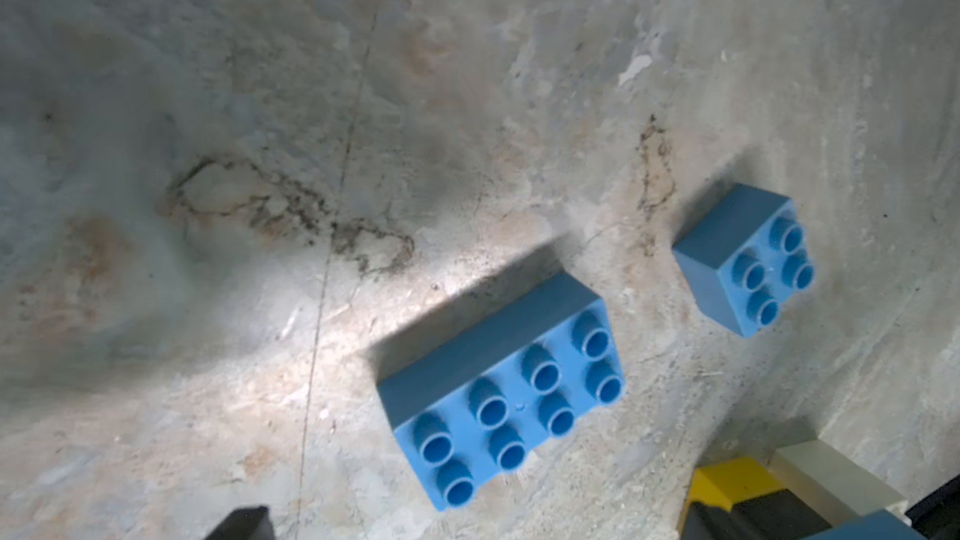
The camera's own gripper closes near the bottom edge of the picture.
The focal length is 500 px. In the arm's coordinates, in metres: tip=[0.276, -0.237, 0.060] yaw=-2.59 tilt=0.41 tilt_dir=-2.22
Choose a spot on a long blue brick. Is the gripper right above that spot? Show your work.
Long blue brick: at (503, 391)
Spot straight below the gripper: (424, 419)
Gap right in the picture ≈ 0.020 m
Gap up in the picture ≈ 0.003 m
Picture right, in the arm's axes = (cos(yaw), sin(yaw)) = (cos(-2.59), sin(-2.59)) = (-0.852, -0.524)
Picture up, in the arm's axes = (-sin(yaw), cos(yaw)) = (0.524, -0.852)
Move = gap right × picture right + gap up × picture up = 0.020 × (-0.852, -0.524) + 0.003 × (0.524, -0.852) = (-0.015, -0.013) m
Goal = tip + move = (0.276, -0.237) + (-0.015, -0.013) = (0.261, -0.250) m
Length of the move = √((-0.015)² + (-0.013)²) = 0.01985 m
Lined up (within 0.02 m)? 0.01985 < 0.02, so yes
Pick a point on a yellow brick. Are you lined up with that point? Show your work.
Yellow brick: at (729, 480)
Spot straight below the gripper: (424, 419)
Gap right in the picture ≈ 0.128 m
Gap up in the picture ≈ -0.071 m
Picture right, in the arm's axes = (cos(yaw), sin(yaw)) = (cos(-2.59), sin(-2.59)) = (-0.852, -0.524)
Picture up, in the arm's axes = (-sin(yaw), cos(yaw)) = (0.524, -0.852)
Move = gap right × picture right + gap up × picture up = 0.128 × (-0.852, -0.524) + (-0.071) × (0.524, -0.852) = (-0.146, -0.007) m
Goal = tip + move = (0.276, -0.237) + (-0.146, -0.007) = (0.130, -0.244) m
Length of the move = √((-0.146)² + (-0.007)²) = 0.146 m
Lined up (within 0.02 m)? 0.146 ≥ 0.02, so no
